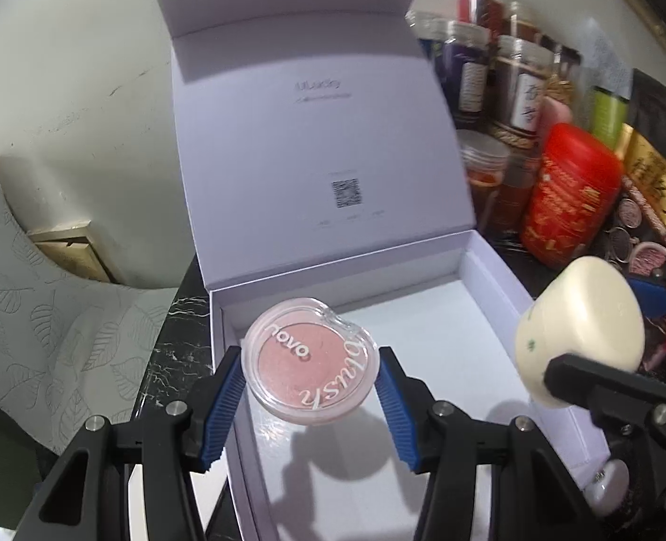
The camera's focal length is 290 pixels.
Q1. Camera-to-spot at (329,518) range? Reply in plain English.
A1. The camera is separated from the spot at (329,518) by 5.3 inches.

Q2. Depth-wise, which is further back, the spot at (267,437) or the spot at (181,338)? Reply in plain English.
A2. Of the spot at (267,437) and the spot at (181,338), the more remote from the camera is the spot at (181,338).

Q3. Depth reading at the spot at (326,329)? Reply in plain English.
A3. Measured from the camera, the spot at (326,329) is 4.6 inches away.

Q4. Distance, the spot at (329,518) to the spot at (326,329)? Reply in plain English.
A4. The direct distance between the spot at (329,518) and the spot at (326,329) works out to 5.3 inches.

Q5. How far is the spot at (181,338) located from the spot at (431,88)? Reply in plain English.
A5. The segment joining the spot at (181,338) and the spot at (431,88) has a length of 12.4 inches.

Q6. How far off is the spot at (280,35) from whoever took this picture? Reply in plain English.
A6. The photo places the spot at (280,35) at a depth of 7.1 inches.

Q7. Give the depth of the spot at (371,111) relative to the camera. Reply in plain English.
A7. The spot at (371,111) is at a depth of 7.9 inches.

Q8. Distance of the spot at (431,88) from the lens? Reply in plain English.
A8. From the lens, the spot at (431,88) is about 8.2 inches away.

